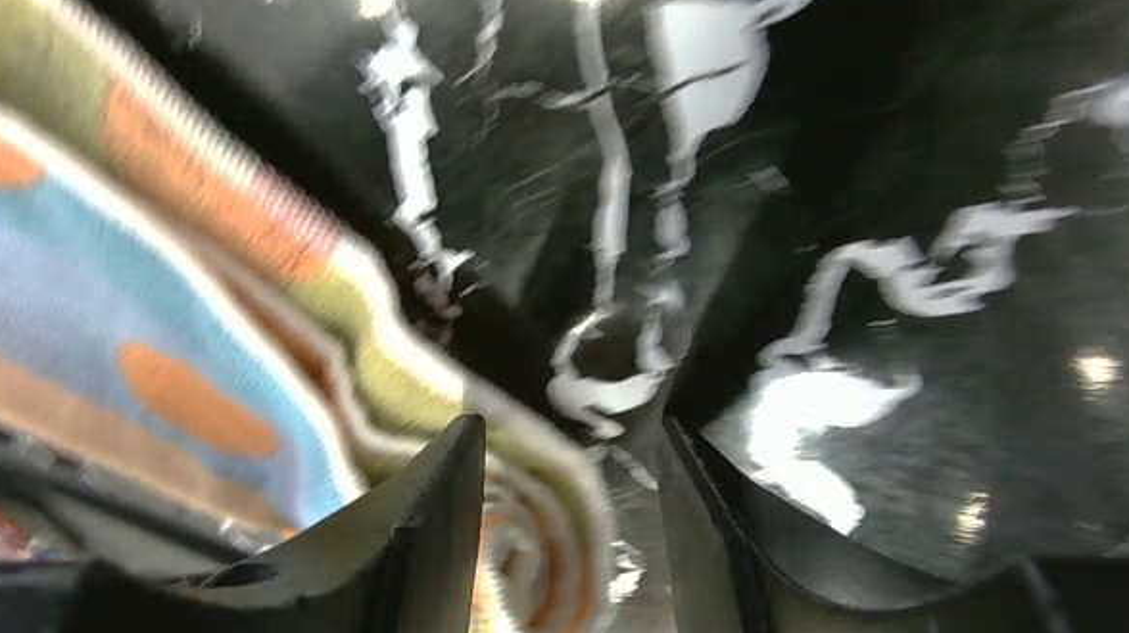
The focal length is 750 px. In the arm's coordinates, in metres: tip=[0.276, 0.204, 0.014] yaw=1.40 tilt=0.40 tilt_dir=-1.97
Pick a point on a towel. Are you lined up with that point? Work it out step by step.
Towel: at (35, 48)
Where the gripper would land: (585, 403)
Gap right in the picture ≈ -0.096 m
Gap up in the picture ≈ 0.066 m
Picture right, in the arm's axes = (cos(yaw), sin(yaw)) = (cos(1.40), sin(1.40)) = (0.170, 0.985)
Picture up, in the arm's axes = (-sin(yaw), cos(yaw)) = (-0.985, 0.170)
Move = gap right · picture right + gap up · picture up = -0.096 · (0.170, 0.985) + 0.066 · (-0.985, 0.170) = (-0.081, -0.083) m
Target = tip + move = (0.276, 0.204) + (-0.081, -0.083) = (0.195, 0.121) m
Length of the move = √((-0.081)² + (-0.083)²) = 0.116 m
Lined up (within 0.02 m)? 0.116 ≥ 0.02, so no
